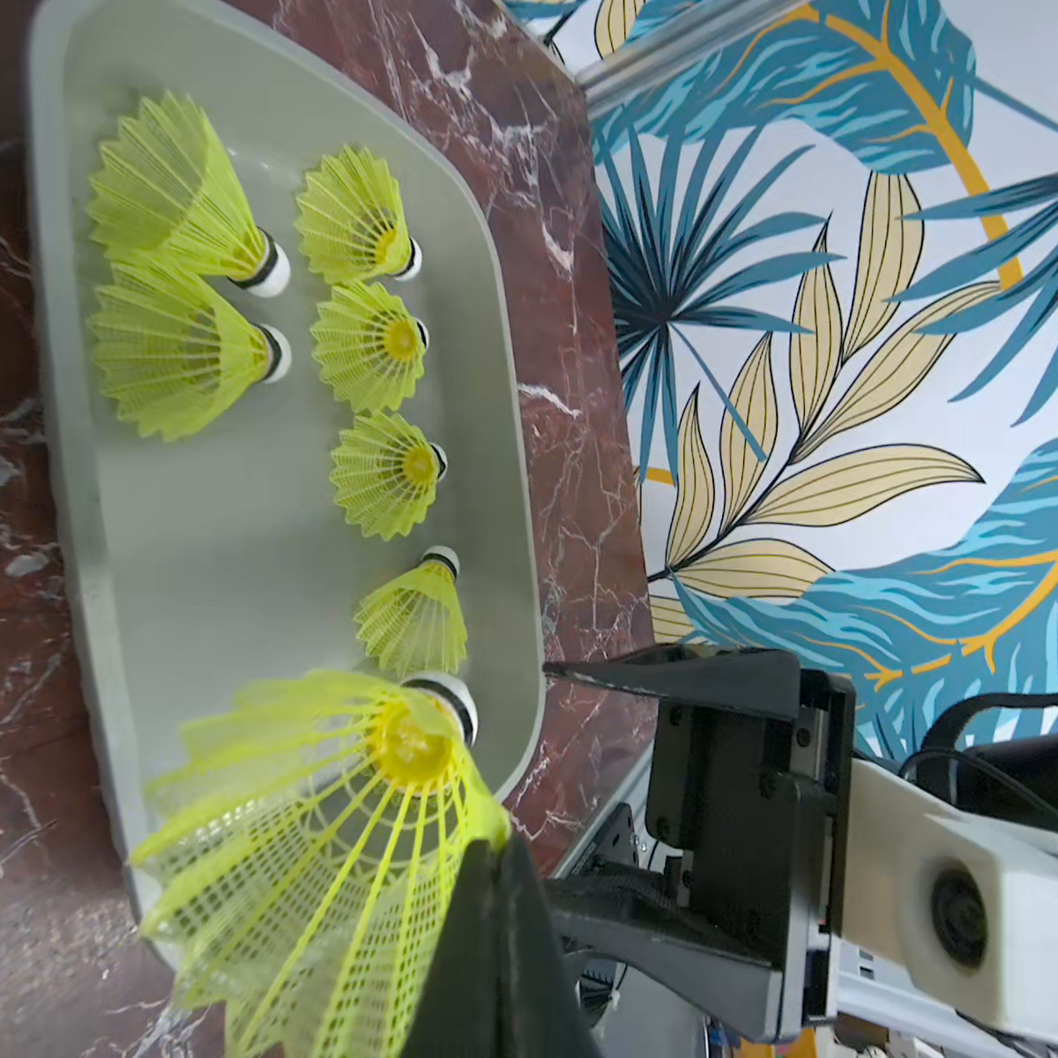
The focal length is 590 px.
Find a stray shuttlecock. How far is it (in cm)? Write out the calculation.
Pixel: (181, 354)
Opposite edges: (99, 307), (234, 400)
Apparent size = sqrt((234 - 99)^2 + (400 - 307)^2) = 164 px
Actual size ≈ 6.3 cm
Depth = focal length * actual size / apparent size = 590 * 6.3 / 164 = 22.7 cm
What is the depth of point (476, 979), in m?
0.066
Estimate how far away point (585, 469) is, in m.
0.616
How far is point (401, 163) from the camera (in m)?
0.330
